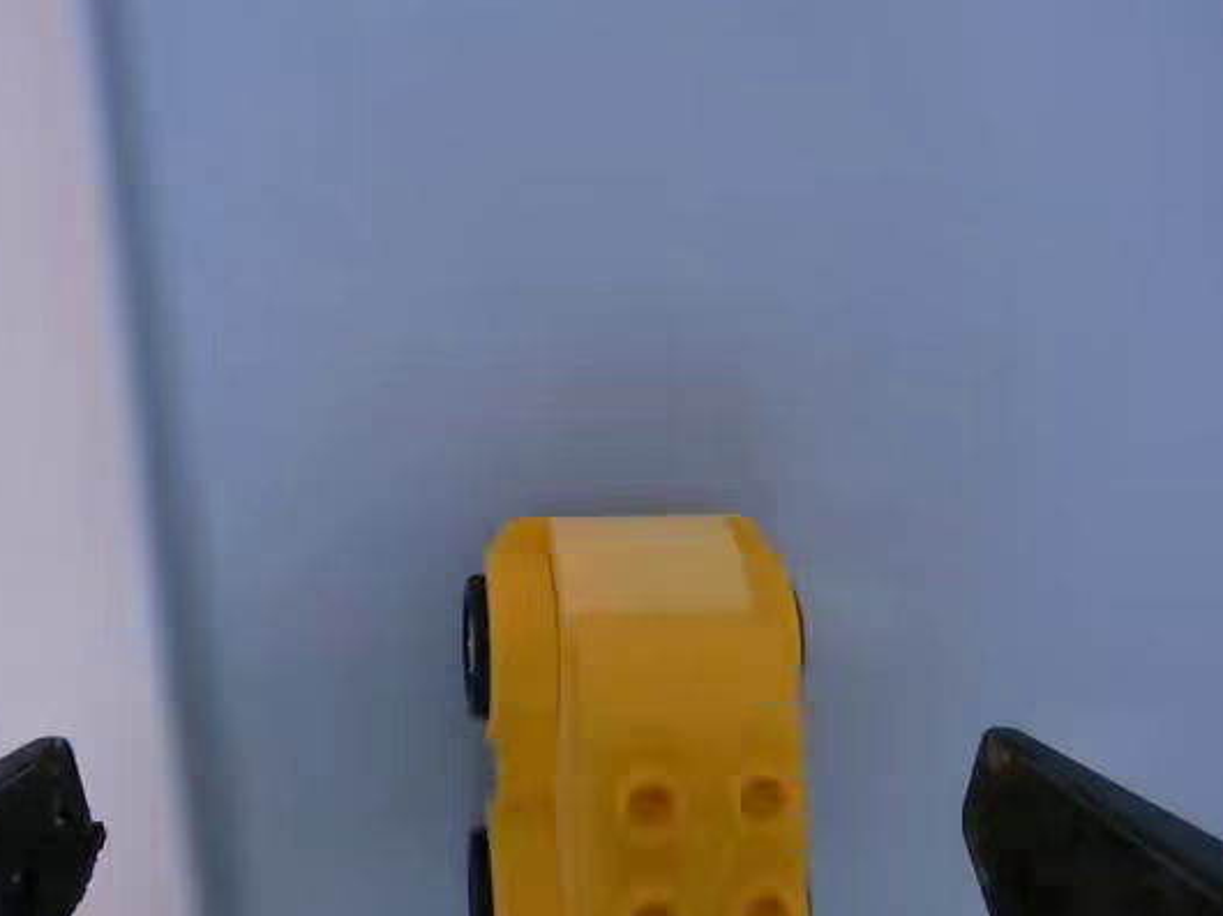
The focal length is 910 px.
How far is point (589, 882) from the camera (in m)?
0.126
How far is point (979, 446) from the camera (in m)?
0.193
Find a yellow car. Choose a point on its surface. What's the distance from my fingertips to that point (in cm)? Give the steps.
Where the fingertips would meet: pixel (528, 785), depth ≈ 9.5 cm
Yellow car: pixel (672, 674), depth ≈ 13.0 cm
Ahead = object depth - fingertip depth = 13.0 - 9.5 = 3.5 cm
Right of the fingertips ≈ 2.1 cm
Down from the fingertips ≈ -0.3 cm
Total distance = sqrt(ahead^2 + right^2 + down^2) = sqrt(3.5^2 + 2.1^2 + (-0.3)^2) = 4.1 cm
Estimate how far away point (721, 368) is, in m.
0.191
